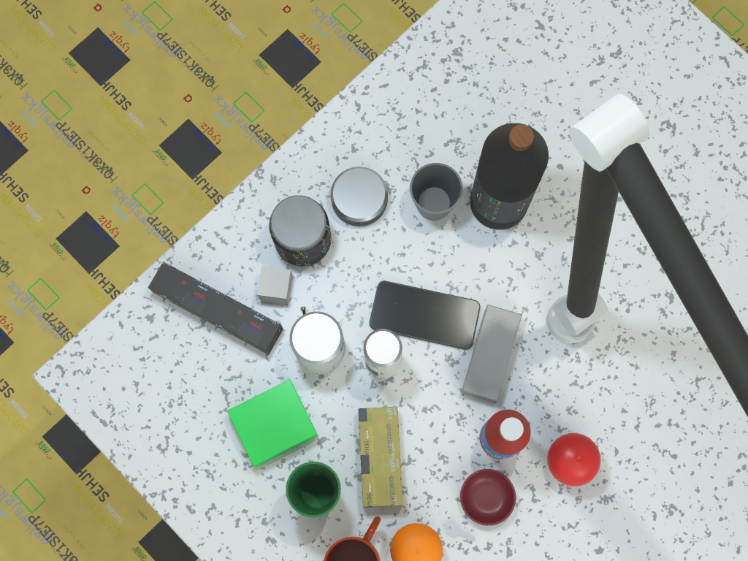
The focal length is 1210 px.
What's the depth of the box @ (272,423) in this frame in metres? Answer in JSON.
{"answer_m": 1.72}

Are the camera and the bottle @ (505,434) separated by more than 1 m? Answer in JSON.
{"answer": true}

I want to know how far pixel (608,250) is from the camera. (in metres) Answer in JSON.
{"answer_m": 1.80}

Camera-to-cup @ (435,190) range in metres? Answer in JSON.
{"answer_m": 1.82}

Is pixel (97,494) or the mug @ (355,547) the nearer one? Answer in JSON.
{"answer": "mug @ (355,547)"}

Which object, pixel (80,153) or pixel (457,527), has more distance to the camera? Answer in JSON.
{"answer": "pixel (80,153)"}

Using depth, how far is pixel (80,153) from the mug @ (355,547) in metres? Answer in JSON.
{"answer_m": 1.23}

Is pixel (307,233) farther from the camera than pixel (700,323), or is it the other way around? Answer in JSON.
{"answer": "pixel (307,233)"}

